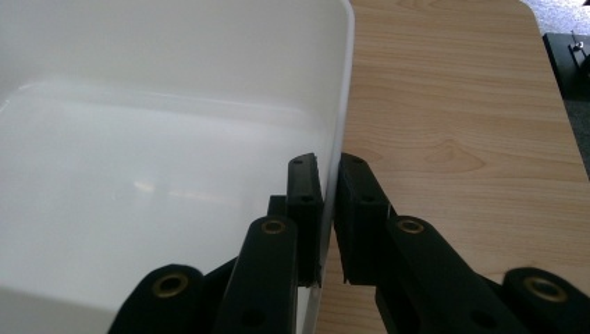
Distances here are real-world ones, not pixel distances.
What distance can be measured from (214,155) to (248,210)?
1.86 inches

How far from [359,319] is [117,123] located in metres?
0.21

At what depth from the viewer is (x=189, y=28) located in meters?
0.19

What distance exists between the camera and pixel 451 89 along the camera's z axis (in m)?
0.23

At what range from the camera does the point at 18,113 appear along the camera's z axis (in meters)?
0.23

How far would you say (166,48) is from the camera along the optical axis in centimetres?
20.3

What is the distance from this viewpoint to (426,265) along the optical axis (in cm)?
5.9

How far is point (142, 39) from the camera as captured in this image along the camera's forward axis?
0.20 metres

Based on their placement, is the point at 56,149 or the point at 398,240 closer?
the point at 398,240

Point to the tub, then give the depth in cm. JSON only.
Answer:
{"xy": [166, 139], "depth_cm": 21.3}

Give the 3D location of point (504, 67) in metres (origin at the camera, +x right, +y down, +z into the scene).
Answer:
(0.166, -0.078, 0.237)

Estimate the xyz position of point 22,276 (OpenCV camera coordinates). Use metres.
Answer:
(-0.157, 0.063, 0.174)

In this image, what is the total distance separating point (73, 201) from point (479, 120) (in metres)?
0.28

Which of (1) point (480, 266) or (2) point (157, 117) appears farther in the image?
(2) point (157, 117)

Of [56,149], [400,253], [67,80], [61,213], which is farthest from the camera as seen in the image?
[67,80]

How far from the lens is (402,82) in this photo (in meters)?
0.23

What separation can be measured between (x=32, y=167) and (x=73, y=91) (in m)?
0.07

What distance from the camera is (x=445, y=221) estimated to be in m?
0.18
